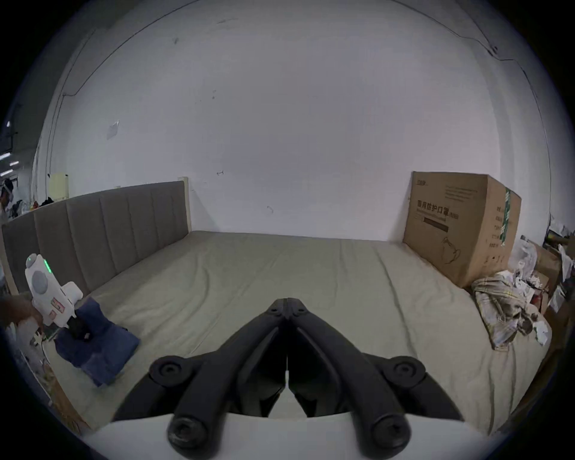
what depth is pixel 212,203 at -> 1.050 metres
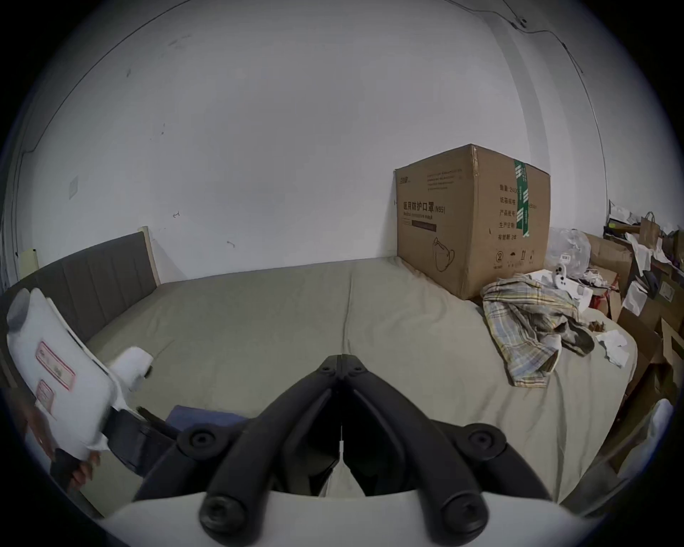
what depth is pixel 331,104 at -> 0.828 metres
